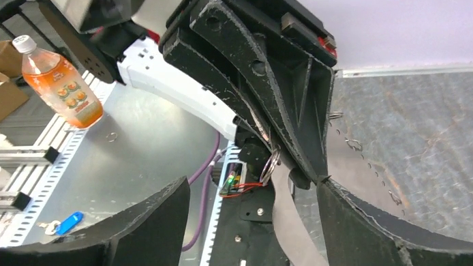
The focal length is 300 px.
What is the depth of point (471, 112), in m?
0.507
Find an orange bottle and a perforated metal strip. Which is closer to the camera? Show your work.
Orange bottle: at (52, 75), depth ≈ 54.6 cm
Perforated metal strip: at (212, 226), depth ≈ 46.4 cm
Depths: 46.4 < 54.6
Answer: perforated metal strip
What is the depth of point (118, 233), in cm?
7.8
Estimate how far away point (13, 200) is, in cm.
53.7
